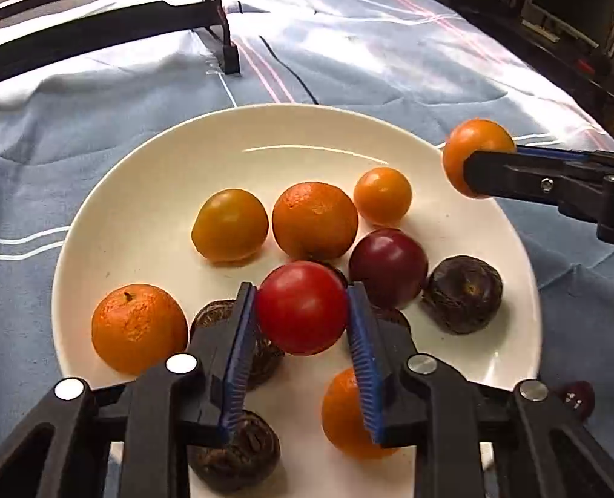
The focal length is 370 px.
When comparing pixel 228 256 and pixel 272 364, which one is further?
pixel 228 256

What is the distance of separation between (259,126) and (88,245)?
13.8cm

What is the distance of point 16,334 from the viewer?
0.522 ft

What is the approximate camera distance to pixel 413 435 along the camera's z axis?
69 mm

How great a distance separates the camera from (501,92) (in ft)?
1.248

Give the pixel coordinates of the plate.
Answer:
(160, 167)

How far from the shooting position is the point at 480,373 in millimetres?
174

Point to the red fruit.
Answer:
(301,305)

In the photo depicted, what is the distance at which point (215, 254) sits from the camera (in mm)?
188

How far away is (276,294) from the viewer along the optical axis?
0.112 m

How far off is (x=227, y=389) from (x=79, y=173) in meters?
0.239

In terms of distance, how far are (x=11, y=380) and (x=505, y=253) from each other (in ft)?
0.947

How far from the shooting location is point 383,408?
74 mm

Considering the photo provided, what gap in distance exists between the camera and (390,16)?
498 millimetres

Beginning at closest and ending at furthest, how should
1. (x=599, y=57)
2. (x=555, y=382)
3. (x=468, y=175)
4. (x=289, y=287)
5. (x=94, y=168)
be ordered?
(x=289, y=287) < (x=468, y=175) < (x=555, y=382) < (x=94, y=168) < (x=599, y=57)

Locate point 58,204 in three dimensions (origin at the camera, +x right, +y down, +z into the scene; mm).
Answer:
(-175, -26, 219)

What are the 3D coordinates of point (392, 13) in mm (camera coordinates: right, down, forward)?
(143, -382, 510)

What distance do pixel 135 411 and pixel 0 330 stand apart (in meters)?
0.167

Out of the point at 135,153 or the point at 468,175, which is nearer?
the point at 468,175

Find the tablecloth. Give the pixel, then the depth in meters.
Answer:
(1, 199), 0.202 meters
